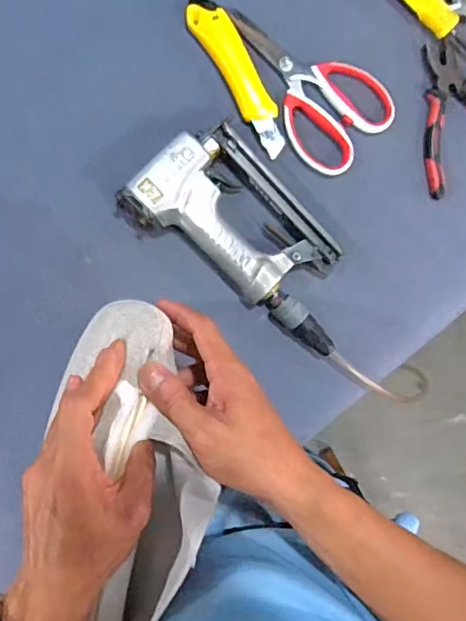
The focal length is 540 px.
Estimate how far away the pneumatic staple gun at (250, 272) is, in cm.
52.7
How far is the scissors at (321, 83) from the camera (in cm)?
53.5
